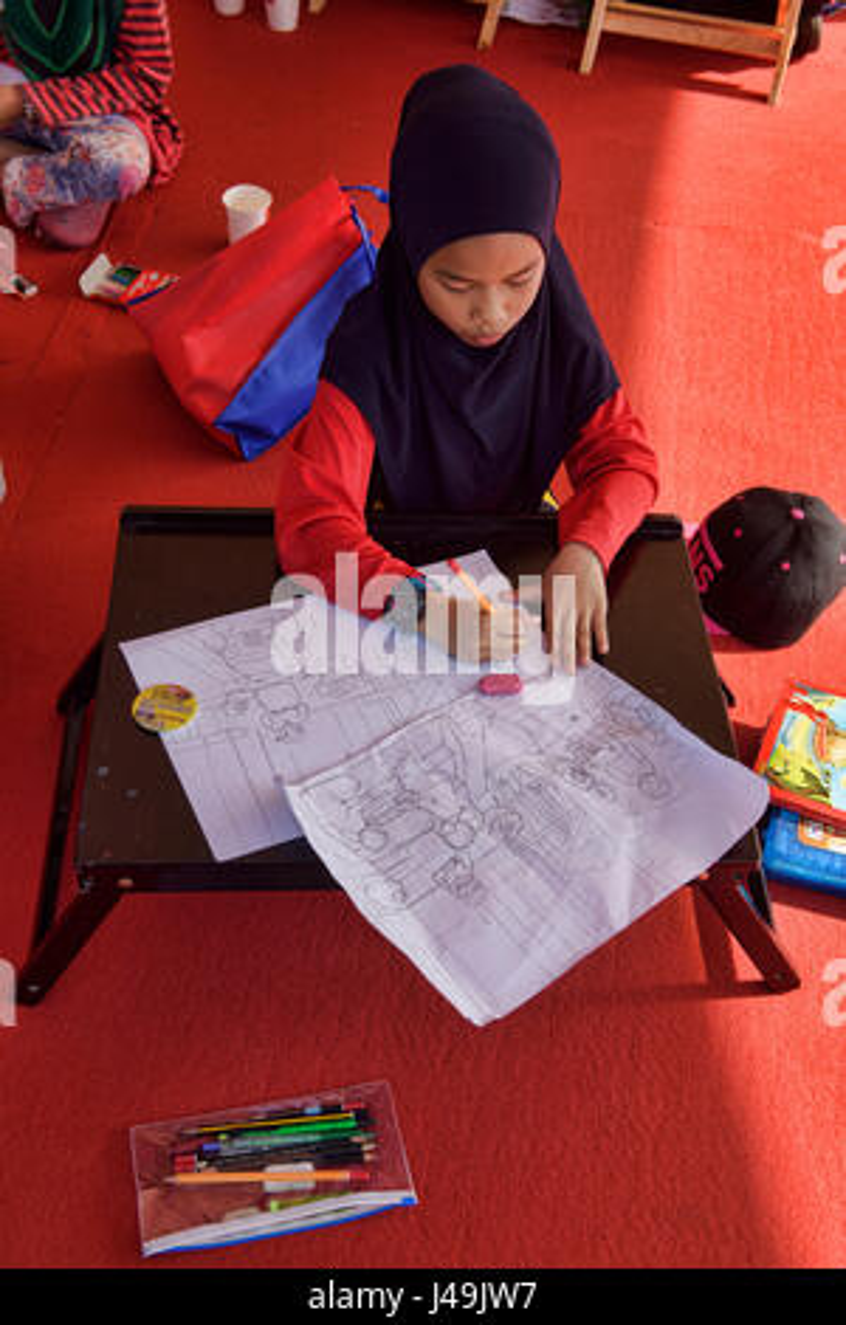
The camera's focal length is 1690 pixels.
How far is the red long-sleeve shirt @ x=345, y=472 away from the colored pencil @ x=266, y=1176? approx 620 mm
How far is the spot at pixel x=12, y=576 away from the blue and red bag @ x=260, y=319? approx 439 mm
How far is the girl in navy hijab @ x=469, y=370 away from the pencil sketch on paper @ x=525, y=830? approx 436 mm
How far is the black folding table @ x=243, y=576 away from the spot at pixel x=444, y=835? approx 317 mm
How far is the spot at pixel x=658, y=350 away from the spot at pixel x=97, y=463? approx 837 mm
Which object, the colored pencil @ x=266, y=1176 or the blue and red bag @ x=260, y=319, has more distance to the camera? the blue and red bag
